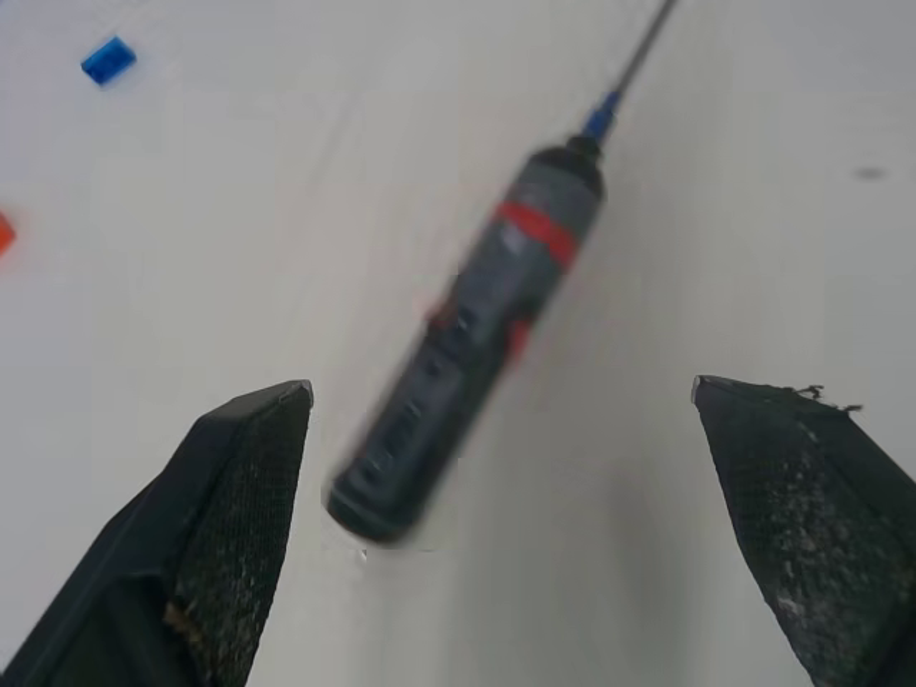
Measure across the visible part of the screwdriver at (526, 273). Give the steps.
Physical size ≈ 2.9 cm
Endpoints: (477, 244), (554, 291)
Size in pixels = √((554 − 477)² + (291 − 244)²) = 90 px
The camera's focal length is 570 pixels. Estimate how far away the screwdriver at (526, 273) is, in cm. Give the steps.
Distance = focal length × physical size / size in pixels = 570 × 2.9 / 90 = 18.4 cm
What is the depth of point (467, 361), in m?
0.170
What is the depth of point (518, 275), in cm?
17.4
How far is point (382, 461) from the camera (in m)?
0.168
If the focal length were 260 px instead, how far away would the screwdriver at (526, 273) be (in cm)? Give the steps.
Distance = focal length × physical size / size in pixels = 260 × 2.9 / 90 = 8.4 cm
